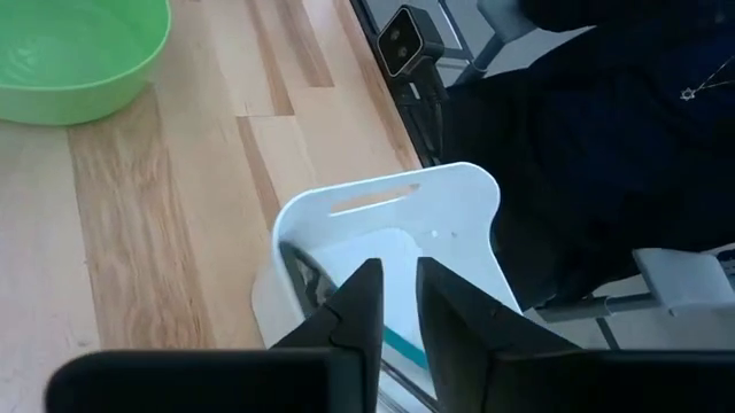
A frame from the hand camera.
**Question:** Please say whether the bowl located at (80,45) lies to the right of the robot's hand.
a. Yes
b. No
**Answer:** b.

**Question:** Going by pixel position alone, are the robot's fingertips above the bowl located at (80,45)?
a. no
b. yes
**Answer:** a.

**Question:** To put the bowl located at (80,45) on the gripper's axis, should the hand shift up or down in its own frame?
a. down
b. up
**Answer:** b.

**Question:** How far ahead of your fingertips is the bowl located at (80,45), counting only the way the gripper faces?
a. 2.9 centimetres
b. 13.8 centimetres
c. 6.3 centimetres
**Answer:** b.

